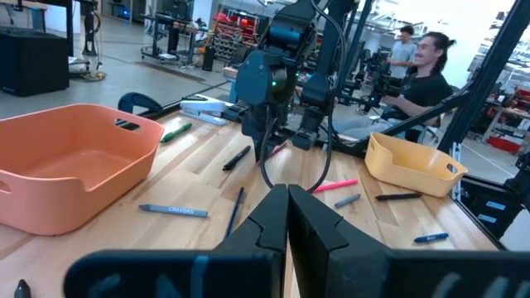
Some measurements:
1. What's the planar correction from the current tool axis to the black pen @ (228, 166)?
left: 3.2 inches, then down: 5.7 inches
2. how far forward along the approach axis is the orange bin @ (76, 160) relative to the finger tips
10.8 inches
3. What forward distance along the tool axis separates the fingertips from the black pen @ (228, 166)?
14.4 inches
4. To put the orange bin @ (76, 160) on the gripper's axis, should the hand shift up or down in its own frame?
down
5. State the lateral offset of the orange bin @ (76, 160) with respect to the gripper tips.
left: 11.7 inches
